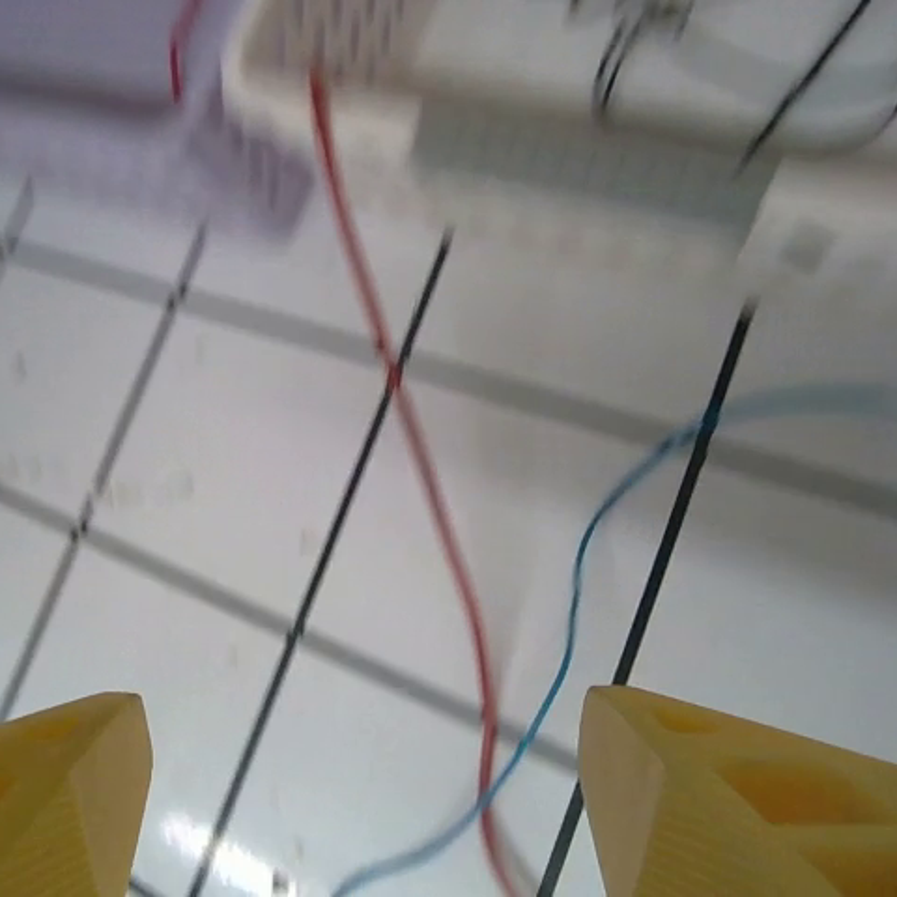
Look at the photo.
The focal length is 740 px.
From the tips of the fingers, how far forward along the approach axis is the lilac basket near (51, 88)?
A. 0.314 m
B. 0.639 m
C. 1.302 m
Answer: A
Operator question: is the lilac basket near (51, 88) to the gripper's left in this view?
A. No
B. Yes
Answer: B
